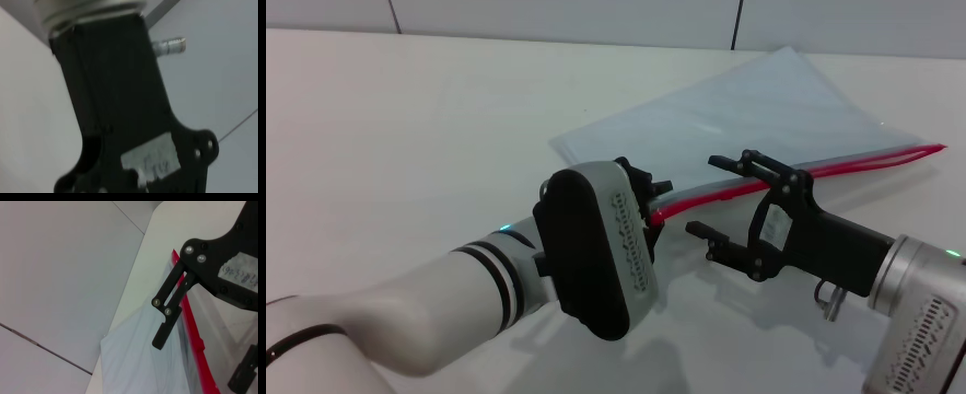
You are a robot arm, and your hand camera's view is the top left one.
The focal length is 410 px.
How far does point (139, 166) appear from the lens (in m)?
0.18

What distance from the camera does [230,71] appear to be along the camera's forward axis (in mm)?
622

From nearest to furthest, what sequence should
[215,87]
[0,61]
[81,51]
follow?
1. [81,51]
2. [0,61]
3. [215,87]

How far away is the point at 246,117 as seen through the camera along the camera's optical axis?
1.830ft

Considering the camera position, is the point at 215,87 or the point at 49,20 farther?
the point at 215,87

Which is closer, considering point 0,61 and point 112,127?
point 112,127

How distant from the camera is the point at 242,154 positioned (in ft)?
1.74

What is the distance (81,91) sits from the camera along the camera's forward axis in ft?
0.58

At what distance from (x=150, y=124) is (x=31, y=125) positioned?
0.23 m

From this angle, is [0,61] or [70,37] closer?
[70,37]

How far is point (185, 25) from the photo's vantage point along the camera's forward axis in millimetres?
753

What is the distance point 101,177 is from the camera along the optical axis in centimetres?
17.2

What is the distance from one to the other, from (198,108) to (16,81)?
0.952ft

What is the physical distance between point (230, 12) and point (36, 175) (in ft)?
1.56

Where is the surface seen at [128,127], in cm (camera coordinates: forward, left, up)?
(18.0, 0.0, -1.3)

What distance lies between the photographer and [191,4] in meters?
0.78

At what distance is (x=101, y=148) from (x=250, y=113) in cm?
42.2

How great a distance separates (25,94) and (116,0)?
28.0cm

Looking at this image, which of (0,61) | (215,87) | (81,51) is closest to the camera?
(81,51)

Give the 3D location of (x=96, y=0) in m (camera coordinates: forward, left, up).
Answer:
(0.174, 0.013, 0.040)

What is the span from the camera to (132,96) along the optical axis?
0.597ft

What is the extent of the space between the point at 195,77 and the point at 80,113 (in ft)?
1.62

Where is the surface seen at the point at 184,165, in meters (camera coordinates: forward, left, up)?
(0.193, -0.026, -0.032)
